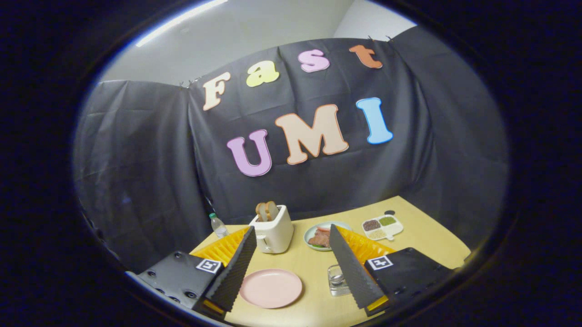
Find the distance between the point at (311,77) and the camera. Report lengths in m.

About 0.787 m.

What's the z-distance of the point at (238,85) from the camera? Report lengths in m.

About 0.873 m.

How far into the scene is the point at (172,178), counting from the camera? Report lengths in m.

About 0.808 m.

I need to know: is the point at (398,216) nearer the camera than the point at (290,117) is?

Yes.

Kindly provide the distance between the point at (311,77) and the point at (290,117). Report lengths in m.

About 0.357 m.

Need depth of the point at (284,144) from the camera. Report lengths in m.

About 0.885 m.

